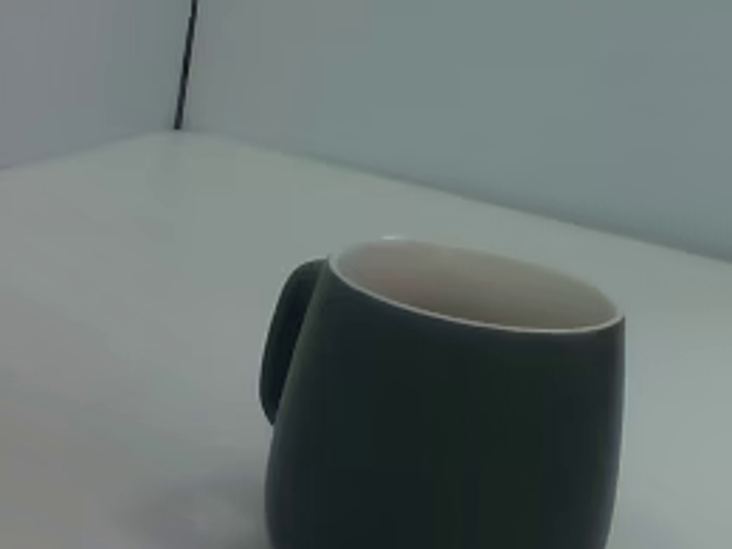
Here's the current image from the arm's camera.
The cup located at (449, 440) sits 0.43 m from the camera.
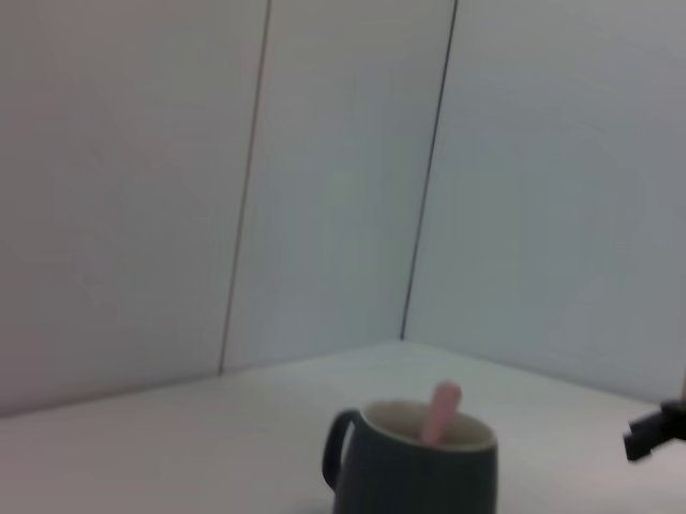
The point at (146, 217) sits 0.61 m from the camera.
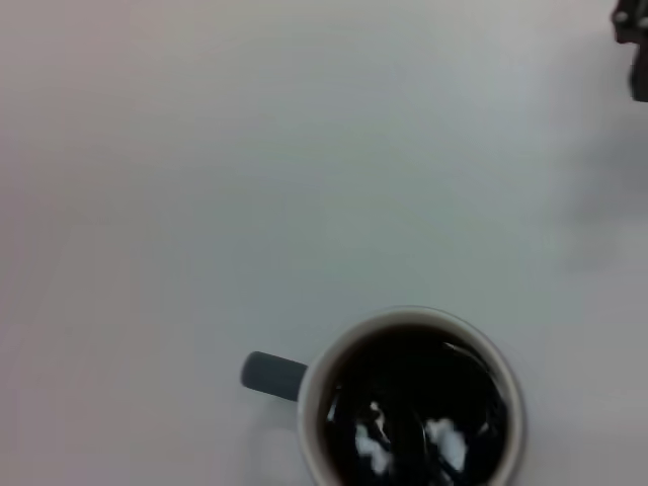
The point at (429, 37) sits 0.37 m from the camera.
